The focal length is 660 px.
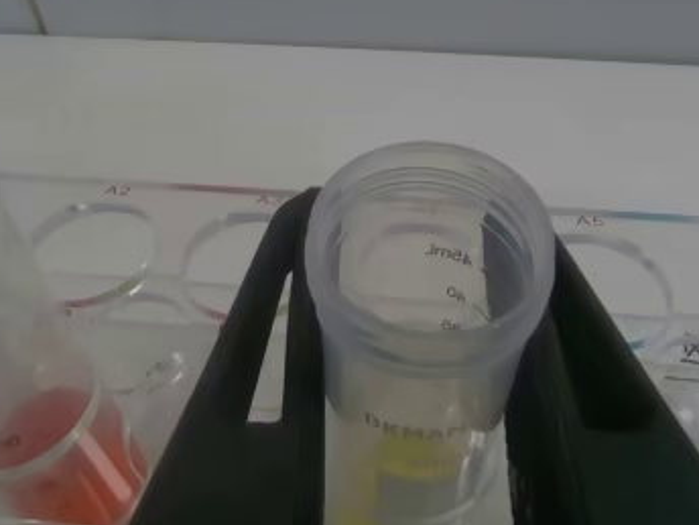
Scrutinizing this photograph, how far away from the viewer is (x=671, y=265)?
233 mm

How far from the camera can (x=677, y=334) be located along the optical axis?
0.211 metres

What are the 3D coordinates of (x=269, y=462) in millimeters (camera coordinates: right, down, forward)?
(-9, 22, 73)

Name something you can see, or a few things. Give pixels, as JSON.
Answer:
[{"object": "tube", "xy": [431, 314]}]

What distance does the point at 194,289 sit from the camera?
0.230m

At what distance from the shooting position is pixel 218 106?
30.3 cm

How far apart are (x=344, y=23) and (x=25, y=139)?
0.517ft

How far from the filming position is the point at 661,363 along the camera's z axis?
0.660 ft

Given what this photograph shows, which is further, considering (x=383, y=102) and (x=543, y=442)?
(x=383, y=102)

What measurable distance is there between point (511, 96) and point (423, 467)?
23.1 centimetres

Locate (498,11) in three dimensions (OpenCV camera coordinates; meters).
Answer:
(0.070, -0.117, 0.305)

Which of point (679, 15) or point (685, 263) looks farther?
point (679, 15)

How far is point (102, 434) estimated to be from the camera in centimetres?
12.6

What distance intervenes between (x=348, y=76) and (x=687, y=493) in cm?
27.2

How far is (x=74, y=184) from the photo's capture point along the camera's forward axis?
0.919ft

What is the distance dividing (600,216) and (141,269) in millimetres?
174

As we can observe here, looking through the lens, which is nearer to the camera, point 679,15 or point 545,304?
point 545,304

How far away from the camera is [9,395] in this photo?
0.341 ft
